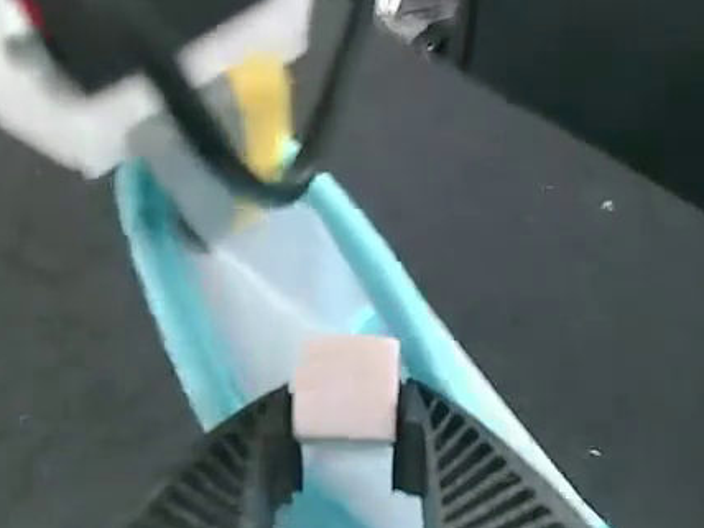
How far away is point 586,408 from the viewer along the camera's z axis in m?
0.316

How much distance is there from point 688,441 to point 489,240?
0.460ft

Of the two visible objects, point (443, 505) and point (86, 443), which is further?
point (86, 443)

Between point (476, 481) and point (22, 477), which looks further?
point (22, 477)

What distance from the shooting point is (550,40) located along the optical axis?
0.718 metres

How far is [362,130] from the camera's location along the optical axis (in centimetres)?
45.0

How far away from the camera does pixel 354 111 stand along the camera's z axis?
464 mm

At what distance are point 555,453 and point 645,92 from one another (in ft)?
1.593

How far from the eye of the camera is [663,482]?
294 millimetres

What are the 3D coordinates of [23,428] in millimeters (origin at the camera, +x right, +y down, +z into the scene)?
(-121, 61, 286)

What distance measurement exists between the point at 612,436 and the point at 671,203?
0.589ft

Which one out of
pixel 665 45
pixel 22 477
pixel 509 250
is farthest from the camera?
pixel 665 45

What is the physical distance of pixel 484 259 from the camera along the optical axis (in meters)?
0.379

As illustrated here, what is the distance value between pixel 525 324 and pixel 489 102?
191mm

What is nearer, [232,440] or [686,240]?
[232,440]

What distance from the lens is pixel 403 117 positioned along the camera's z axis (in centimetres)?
46.4

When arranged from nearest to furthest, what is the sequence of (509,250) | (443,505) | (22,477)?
(443,505)
(22,477)
(509,250)

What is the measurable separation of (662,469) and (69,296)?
0.863ft

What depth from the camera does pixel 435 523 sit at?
95mm

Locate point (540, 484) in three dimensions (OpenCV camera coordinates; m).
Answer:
(0.026, 0.030, 0.100)

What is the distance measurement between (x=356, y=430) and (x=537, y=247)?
0.944 feet

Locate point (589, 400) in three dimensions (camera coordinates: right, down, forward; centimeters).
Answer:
(10.5, 6.1, 32.0)

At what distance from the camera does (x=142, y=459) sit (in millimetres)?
281
